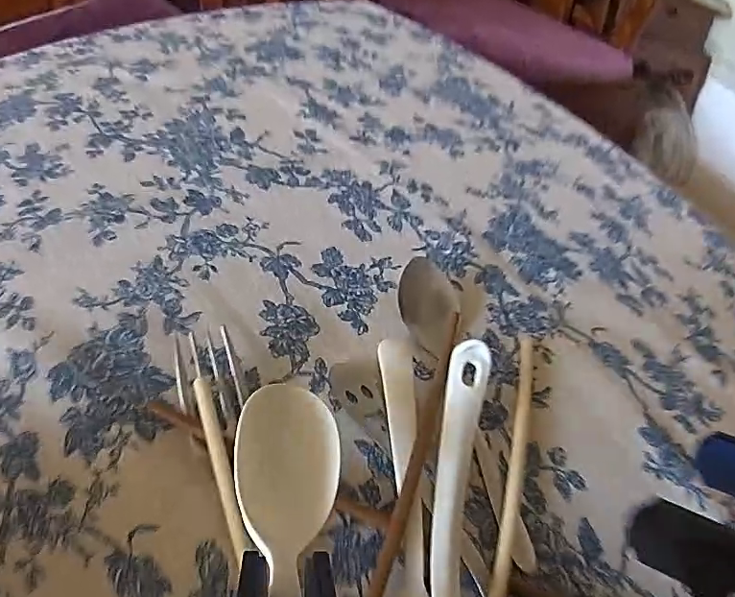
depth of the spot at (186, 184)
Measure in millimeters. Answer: 320
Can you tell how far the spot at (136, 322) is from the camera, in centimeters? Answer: 24.3
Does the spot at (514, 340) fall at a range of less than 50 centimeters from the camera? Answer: Yes
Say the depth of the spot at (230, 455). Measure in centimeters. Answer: 20.1
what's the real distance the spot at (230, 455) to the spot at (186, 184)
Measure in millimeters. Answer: 179
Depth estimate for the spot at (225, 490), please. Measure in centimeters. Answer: 18.4
